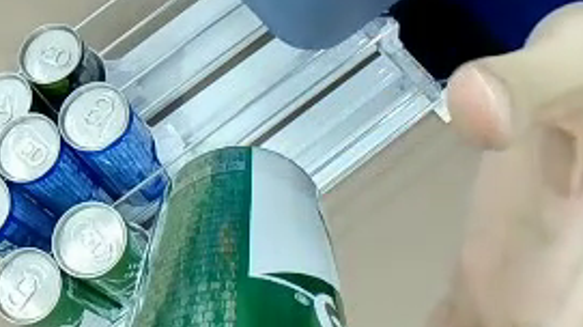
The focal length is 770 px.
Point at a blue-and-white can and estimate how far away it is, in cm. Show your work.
Pixel: (35, 160)
Endpoints: (22, 189), (72, 152)
Size in the image = √((72 − 22)² + (189 − 152)²) = 62 px
Real size ≈ 4.4 cm
Depth = focal length × real size / size in the image = 770 × 4.4 / 62 = 54.6 cm
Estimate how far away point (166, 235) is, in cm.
18.7
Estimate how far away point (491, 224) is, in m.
0.267
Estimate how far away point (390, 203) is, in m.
0.619
